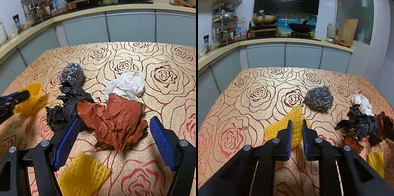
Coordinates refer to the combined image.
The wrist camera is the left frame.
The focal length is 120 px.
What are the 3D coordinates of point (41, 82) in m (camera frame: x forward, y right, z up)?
(0.316, -0.158, 0.039)

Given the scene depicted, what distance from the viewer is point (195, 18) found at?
54.1 cm

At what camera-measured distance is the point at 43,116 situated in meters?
0.230

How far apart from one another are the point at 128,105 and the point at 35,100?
18.9 centimetres

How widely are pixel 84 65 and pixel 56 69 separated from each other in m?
0.090

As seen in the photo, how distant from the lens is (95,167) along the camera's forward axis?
131 millimetres

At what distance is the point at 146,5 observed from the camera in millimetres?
607

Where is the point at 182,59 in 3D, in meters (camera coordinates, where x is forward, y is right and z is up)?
(0.261, 0.226, 0.103)

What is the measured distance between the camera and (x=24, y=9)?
0.825m

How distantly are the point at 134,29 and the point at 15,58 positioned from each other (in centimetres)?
81.1

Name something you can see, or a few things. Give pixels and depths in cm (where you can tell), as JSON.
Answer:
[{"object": "black plastic bag", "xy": [68, 107], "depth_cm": 15.9}, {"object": "net", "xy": [32, 99]}, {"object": "crumpled brown paper", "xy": [117, 123], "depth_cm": 12.2}, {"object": "steel scourer", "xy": [72, 75], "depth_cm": 24.0}, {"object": "white tissue wad", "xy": [127, 85], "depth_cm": 18.7}]

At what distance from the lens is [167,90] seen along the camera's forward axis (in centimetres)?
20.4

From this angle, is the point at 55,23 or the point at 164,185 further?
the point at 55,23

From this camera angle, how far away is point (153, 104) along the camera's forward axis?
0.192 meters

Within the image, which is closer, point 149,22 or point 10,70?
point 10,70

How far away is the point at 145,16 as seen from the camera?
0.667m

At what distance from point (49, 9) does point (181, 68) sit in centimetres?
133.9

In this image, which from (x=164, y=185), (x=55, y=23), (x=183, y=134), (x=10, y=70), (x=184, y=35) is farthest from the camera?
(x=55, y=23)
